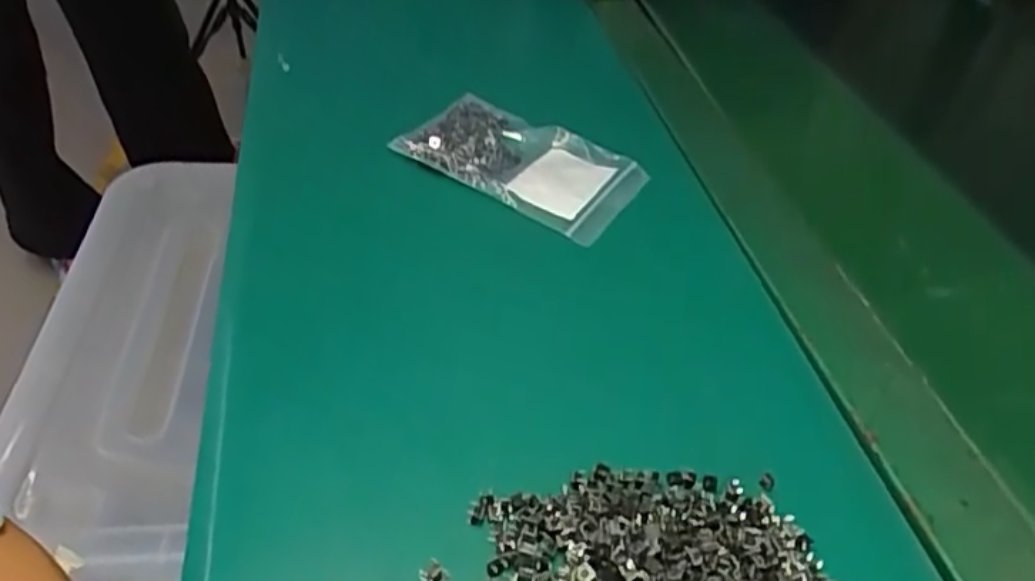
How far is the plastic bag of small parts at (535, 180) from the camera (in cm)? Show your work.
Edges: (388, 143), (649, 178)
Real span ≈ 17.5 cm
Apparent span = sqrt((649 - 388)^2 + (178 - 143)^2) = 263 px
Focal length ≈ 820 px
Depth = focal length * real span / apparent span = 820 * 17.5 / 263 = 54.6 cm
